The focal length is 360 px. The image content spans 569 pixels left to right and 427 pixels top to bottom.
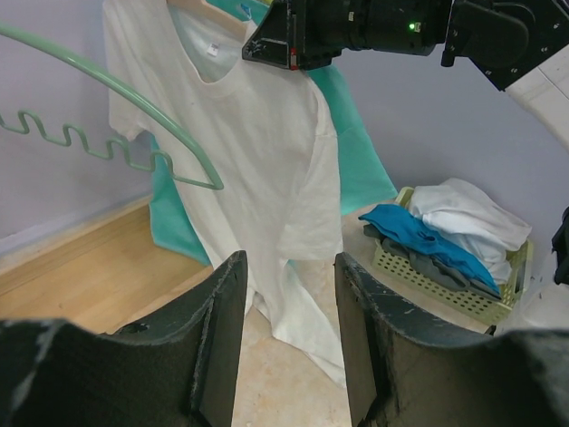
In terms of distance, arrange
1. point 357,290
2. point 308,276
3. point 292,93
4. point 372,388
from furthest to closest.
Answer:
point 308,276 → point 292,93 → point 357,290 → point 372,388

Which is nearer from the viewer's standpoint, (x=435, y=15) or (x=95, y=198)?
(x=435, y=15)

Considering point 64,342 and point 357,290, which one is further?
point 357,290

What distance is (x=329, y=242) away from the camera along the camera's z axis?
42.2 centimetres

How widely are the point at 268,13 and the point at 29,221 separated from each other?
68.5 centimetres

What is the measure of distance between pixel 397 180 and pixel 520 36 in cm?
70.7

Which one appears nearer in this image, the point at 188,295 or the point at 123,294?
the point at 188,295

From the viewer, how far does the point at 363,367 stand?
3.62 inches

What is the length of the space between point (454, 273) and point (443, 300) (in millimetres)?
103

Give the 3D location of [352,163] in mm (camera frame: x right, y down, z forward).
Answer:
(93, -68, 482)

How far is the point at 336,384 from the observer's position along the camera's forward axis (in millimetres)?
597

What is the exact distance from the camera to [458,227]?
2.361ft

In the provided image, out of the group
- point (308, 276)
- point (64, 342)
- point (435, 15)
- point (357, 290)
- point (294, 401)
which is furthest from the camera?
point (308, 276)

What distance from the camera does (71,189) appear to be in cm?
76.0

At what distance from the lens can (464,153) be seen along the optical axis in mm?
778

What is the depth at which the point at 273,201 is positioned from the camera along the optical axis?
495mm

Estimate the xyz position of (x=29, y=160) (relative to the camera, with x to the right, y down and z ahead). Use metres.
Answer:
(-0.481, -0.099, 0.669)

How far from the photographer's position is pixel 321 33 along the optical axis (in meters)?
0.334

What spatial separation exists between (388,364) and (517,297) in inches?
28.85

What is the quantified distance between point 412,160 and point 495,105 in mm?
228

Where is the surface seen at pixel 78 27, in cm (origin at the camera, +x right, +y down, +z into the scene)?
(-34.2, -30.8, 58.7)

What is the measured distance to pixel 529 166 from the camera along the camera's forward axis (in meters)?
0.694

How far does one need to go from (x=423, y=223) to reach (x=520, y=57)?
1.714 ft
